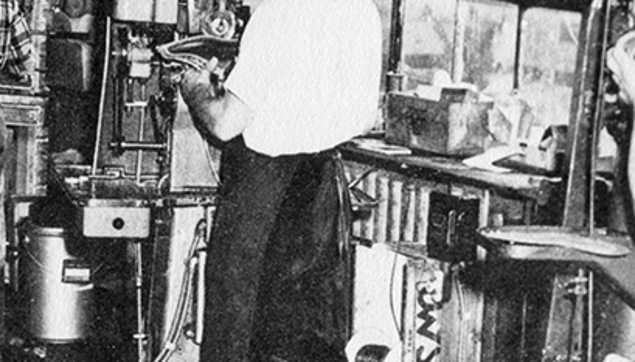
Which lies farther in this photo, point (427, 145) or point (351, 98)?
point (427, 145)

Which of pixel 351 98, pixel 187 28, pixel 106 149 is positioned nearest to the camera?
pixel 351 98

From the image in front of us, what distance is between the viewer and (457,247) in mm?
4567

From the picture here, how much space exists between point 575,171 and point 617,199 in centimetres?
22

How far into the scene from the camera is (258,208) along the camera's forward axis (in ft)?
12.8

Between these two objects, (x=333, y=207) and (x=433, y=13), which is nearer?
(x=333, y=207)

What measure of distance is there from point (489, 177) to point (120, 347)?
231cm

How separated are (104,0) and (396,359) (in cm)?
269

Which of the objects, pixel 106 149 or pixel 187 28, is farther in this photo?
pixel 106 149

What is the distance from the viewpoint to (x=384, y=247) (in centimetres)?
485

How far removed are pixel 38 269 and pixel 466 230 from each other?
2137mm

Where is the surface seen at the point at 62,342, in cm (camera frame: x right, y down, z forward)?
(-112, 71, 595)

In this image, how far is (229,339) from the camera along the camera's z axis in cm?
393

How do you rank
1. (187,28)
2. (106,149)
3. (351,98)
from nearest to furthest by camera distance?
(351,98), (187,28), (106,149)

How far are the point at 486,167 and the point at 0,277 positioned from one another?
2147 mm

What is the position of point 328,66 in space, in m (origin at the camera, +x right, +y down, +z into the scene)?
(0.03, -0.32, 3.85)

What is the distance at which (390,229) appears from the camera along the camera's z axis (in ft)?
16.7

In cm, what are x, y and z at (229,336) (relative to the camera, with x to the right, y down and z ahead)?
(-25, 45, 393)

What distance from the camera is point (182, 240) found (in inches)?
170

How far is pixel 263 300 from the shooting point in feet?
13.0

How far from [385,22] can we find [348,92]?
1876 mm

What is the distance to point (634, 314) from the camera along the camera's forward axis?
3412 mm

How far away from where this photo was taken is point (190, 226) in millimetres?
4304
